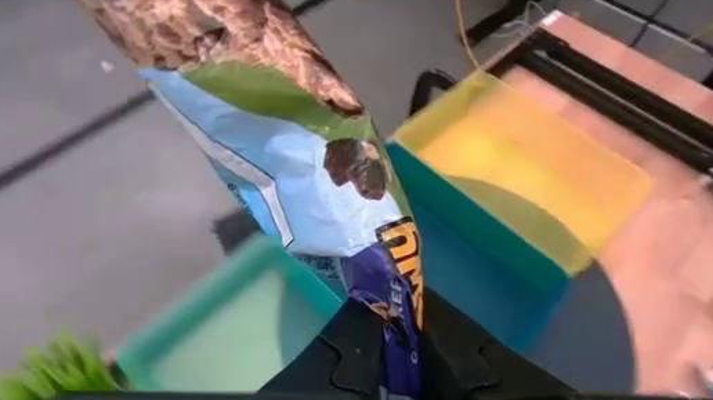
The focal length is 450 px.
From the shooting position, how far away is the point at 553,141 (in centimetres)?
61.6

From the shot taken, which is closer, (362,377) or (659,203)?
(362,377)

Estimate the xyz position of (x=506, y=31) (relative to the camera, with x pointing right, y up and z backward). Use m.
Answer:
(0.713, 0.809, -2.227)

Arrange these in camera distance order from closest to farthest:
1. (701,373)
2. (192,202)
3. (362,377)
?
(362,377), (701,373), (192,202)

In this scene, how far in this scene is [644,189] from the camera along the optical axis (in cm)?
54.2

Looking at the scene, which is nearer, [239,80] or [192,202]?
[239,80]

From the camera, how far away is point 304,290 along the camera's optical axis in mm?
478

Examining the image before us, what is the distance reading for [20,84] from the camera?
1747 mm

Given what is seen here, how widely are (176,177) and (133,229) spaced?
0.241 meters

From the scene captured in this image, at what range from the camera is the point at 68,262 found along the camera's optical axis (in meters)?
1.340

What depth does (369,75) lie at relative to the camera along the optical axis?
1.945 meters

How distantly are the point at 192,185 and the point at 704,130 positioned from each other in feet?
4.532

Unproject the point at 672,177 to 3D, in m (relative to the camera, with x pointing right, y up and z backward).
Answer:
(0.434, 0.030, -0.640)

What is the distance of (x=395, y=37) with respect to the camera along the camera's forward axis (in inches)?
82.87

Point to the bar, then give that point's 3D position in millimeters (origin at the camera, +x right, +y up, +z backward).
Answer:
[257, 123], at (-18, 14, -83)

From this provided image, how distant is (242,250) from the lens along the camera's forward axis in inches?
17.76

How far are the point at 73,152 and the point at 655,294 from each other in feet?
5.780

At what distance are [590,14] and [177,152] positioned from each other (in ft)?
7.254
